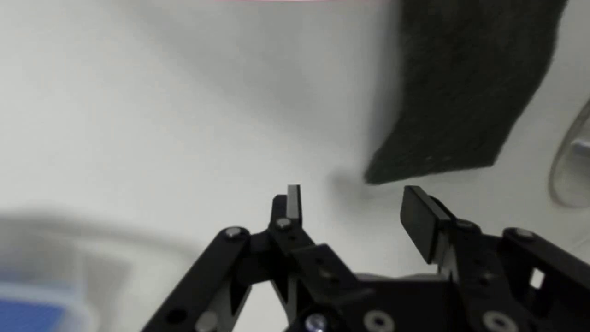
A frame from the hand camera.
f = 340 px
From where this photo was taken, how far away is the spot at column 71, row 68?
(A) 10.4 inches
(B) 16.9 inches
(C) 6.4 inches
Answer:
(C) 6.4 inches
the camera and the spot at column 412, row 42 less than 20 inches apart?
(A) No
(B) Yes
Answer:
(B) Yes
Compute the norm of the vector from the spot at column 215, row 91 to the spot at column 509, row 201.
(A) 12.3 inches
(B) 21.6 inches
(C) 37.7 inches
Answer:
(A) 12.3 inches
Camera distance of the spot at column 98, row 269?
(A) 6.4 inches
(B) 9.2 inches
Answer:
(B) 9.2 inches
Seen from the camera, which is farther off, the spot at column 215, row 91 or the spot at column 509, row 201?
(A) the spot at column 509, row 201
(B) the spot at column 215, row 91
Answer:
(A) the spot at column 509, row 201
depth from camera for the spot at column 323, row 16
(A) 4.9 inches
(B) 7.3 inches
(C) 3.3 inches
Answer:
(B) 7.3 inches
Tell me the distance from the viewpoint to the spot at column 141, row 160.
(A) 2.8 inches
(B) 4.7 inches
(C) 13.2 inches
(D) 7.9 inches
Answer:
(D) 7.9 inches
